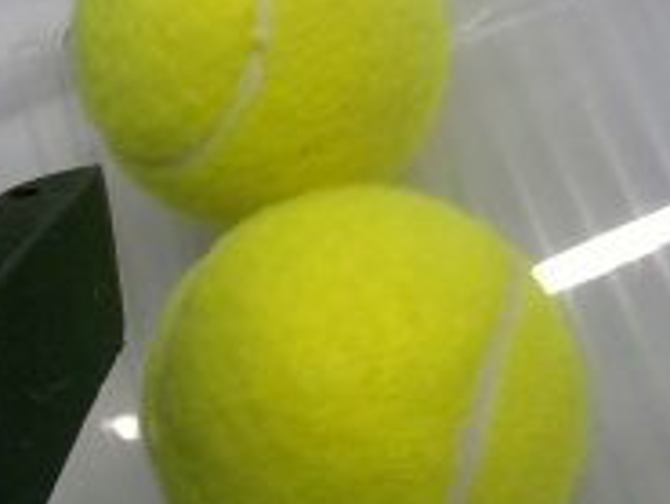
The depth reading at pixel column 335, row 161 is 129 millimetres.
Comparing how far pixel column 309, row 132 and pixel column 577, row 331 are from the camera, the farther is pixel column 577, row 331.
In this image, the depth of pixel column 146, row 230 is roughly 175 millimetres.
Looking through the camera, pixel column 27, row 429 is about 79 millimetres away.
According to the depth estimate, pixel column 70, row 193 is 91 millimetres from the camera.
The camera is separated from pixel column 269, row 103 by 123 millimetres.
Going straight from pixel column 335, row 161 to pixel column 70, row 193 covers 49 millimetres.
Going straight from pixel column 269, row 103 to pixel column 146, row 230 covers 63 millimetres.
